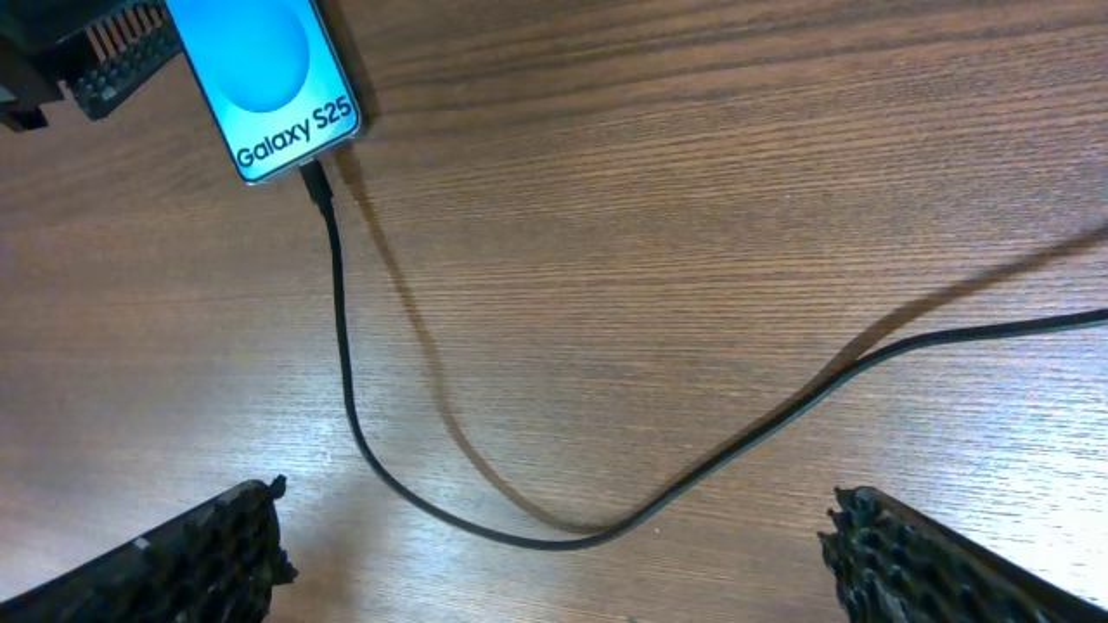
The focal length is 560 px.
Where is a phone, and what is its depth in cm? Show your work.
Location: (260, 49)
Endpoints: (205, 95), (331, 42)
Size in the image = √((331 − 205)² + (95 − 42)²) = 137 px
True size ≈ 6.1 cm
Depth = focal length × true size / size in the image = 560 × 6.1 / 137 = 24.9 cm
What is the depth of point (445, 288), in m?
0.27
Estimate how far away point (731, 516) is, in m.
0.24
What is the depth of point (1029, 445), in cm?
19.1
